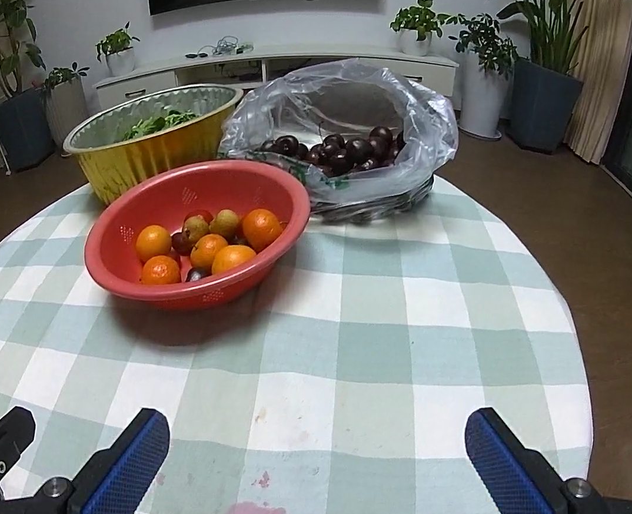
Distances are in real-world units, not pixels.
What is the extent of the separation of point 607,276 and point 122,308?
146.6 centimetres

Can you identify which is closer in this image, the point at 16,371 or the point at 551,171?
the point at 16,371

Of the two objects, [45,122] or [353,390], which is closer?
[353,390]

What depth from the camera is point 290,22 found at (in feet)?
5.84

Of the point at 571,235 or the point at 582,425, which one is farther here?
the point at 571,235

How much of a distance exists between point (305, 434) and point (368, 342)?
84mm

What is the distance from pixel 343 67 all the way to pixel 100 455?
1.316 ft

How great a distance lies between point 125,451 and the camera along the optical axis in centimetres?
7.4

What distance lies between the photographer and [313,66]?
382 millimetres

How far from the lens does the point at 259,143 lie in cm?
41.4

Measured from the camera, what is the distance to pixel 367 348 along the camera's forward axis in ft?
0.82

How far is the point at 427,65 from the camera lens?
5.331 feet

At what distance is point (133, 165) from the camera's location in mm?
350

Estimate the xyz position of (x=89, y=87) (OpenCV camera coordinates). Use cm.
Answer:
(-140.6, -113.3, 178.1)

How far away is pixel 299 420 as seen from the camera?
0.676ft

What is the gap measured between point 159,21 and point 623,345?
8.841 ft

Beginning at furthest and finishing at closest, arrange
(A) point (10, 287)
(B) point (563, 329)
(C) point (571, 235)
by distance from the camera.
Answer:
1. (C) point (571, 235)
2. (A) point (10, 287)
3. (B) point (563, 329)

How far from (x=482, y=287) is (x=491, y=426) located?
23.5 cm

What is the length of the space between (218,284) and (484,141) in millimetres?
2070

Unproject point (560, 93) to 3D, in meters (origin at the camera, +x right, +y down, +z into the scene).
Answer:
(1.314, -0.954, 1.500)

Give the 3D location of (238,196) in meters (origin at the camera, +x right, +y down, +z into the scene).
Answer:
(-0.079, -0.063, 0.360)

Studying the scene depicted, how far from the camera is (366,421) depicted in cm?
20.6

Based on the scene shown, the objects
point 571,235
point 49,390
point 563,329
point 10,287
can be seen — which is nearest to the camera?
point 49,390
